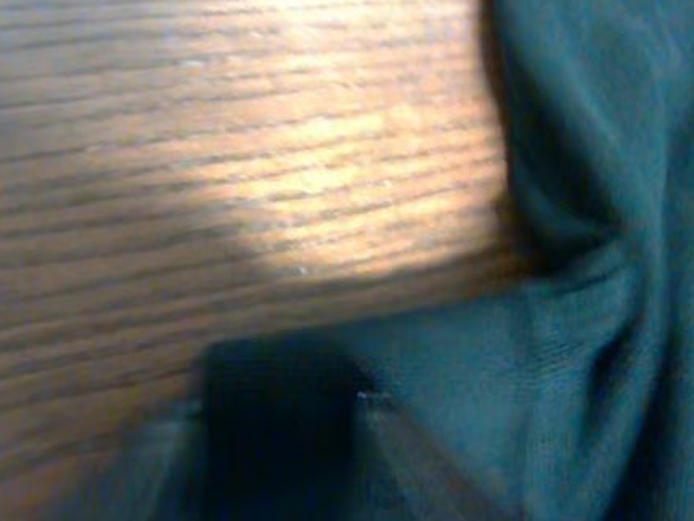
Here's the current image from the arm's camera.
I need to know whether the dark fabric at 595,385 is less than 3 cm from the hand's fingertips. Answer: No.
